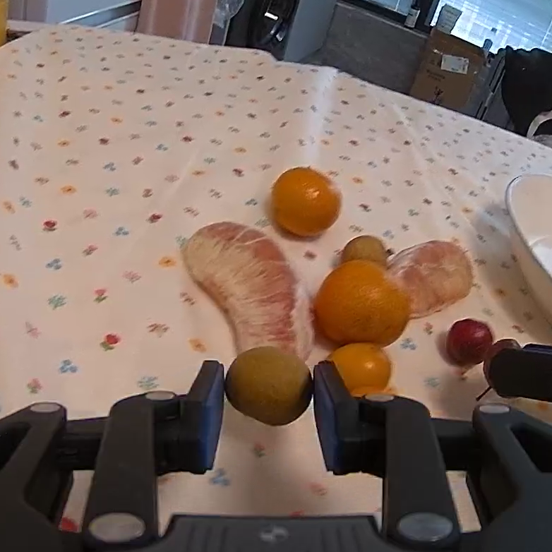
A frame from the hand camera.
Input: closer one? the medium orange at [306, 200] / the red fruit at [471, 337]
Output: red fruit
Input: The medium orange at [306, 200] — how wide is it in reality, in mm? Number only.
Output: 38
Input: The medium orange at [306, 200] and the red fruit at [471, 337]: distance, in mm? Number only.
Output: 111
